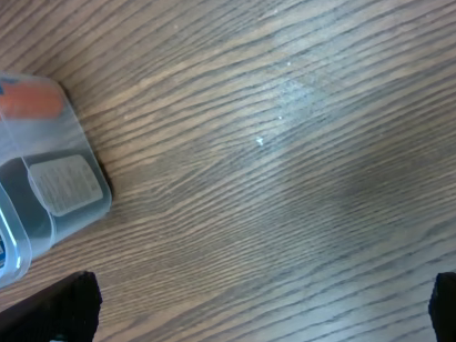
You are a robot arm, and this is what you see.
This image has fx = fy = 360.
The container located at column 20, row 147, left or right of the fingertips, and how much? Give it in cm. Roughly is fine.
14 cm left.

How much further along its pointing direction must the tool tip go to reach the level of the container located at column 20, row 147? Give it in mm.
About 120 mm.

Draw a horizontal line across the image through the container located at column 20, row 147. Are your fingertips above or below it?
Below.

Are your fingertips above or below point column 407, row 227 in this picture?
Below.

